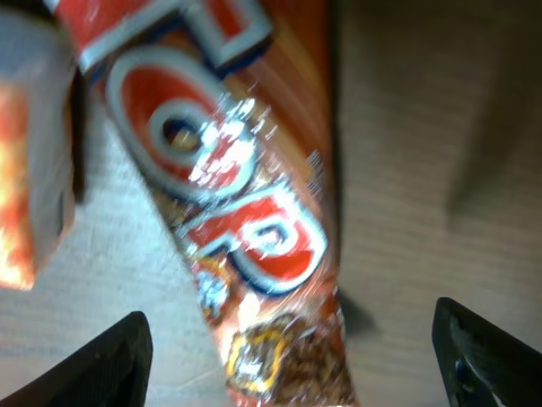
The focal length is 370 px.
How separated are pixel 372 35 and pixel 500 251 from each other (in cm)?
8.6

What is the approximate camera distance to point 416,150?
0.308 ft

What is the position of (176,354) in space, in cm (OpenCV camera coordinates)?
(-3.8, 6.1, 15.0)

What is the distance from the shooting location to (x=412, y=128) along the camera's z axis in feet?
0.294

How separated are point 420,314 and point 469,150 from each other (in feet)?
0.236

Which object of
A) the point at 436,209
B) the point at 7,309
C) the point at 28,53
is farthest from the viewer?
the point at 7,309

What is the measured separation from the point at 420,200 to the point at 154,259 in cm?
8.3

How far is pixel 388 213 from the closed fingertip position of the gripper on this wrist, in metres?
0.046

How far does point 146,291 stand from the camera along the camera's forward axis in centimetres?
12.6

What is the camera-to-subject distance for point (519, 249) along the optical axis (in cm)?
11.8

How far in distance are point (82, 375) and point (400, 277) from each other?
97mm

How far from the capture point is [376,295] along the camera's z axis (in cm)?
13.0

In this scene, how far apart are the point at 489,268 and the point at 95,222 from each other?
12.8 centimetres

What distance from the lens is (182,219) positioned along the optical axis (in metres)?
0.076

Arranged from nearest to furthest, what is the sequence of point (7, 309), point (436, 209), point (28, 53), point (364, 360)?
point (28, 53) < point (436, 209) < point (7, 309) < point (364, 360)

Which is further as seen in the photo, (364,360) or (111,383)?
(364,360)

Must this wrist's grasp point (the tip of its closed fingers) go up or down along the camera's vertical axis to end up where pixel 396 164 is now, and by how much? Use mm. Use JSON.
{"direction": "up", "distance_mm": 45}

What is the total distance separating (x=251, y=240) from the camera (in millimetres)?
79

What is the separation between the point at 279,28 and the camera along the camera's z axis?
0.196 feet

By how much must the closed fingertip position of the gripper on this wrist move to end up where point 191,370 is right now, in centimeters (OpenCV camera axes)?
(-3.7, 3.7, 6.3)

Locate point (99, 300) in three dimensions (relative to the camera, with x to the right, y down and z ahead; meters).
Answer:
(-0.059, 0.033, 0.128)

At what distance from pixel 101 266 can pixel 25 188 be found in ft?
0.180

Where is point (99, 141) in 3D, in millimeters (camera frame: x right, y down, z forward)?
(-42, -15, 92)

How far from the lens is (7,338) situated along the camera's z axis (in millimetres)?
141

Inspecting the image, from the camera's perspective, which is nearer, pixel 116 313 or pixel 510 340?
pixel 510 340

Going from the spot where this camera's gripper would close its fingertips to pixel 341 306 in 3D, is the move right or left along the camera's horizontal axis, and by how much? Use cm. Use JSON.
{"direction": "right", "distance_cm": 2.3}

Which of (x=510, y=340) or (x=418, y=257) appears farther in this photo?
(x=418, y=257)
